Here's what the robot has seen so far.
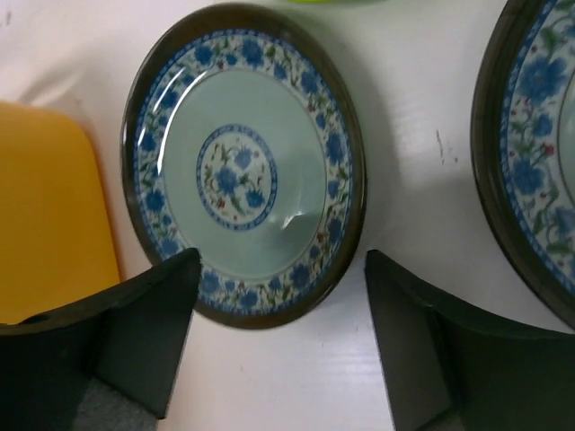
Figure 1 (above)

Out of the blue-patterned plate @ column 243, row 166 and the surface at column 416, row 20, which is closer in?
the surface at column 416, row 20
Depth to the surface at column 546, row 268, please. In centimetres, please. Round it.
11 centimeters
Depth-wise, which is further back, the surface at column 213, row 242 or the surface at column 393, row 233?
the surface at column 213, row 242
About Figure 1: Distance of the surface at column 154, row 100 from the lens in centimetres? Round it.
19 centimeters
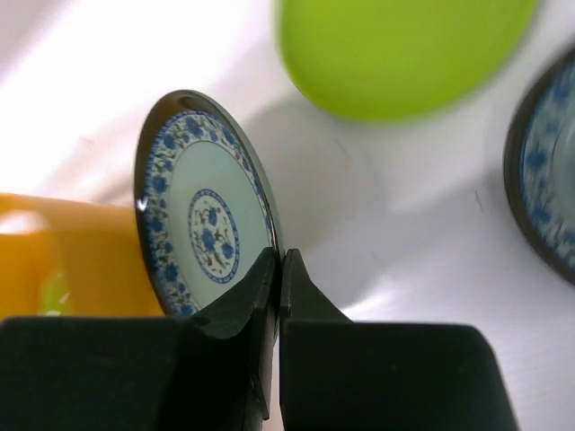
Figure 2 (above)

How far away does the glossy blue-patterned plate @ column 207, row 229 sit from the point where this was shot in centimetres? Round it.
20 centimeters
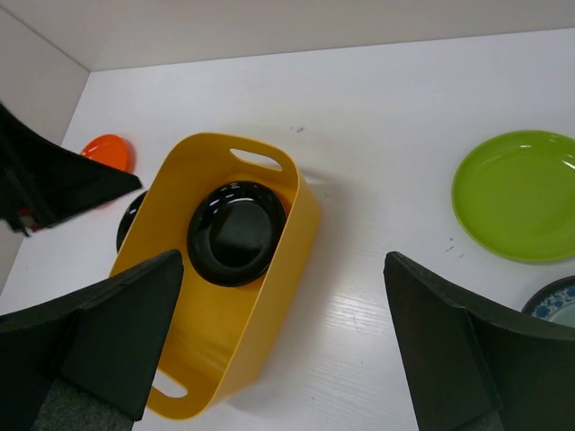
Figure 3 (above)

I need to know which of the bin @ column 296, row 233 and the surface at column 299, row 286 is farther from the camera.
the surface at column 299, row 286
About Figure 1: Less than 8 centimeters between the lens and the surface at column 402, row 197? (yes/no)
no
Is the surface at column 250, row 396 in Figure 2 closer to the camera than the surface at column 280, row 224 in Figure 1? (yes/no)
yes
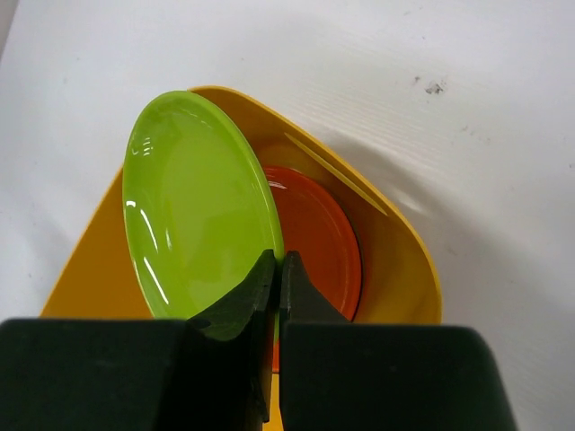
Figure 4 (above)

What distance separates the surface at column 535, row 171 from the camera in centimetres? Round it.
23 centimeters
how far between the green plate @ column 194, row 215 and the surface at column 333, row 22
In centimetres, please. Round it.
21 centimeters
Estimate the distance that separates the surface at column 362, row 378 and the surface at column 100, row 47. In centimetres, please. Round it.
50 centimeters
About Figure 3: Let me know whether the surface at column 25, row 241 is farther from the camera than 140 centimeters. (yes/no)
no
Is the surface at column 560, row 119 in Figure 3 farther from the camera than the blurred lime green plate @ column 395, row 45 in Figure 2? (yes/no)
yes
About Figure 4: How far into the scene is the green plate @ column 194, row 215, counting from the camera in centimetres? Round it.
20 centimeters
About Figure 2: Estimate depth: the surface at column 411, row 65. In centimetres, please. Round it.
22 centimeters
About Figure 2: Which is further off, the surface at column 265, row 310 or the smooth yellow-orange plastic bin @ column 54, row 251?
the smooth yellow-orange plastic bin @ column 54, row 251
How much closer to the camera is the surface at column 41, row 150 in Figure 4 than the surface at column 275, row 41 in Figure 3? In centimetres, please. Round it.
12 centimeters
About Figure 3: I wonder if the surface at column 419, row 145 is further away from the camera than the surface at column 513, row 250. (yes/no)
yes
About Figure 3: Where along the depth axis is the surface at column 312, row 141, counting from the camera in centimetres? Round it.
52 centimeters
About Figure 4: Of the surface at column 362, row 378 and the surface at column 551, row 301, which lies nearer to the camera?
the surface at column 362, row 378
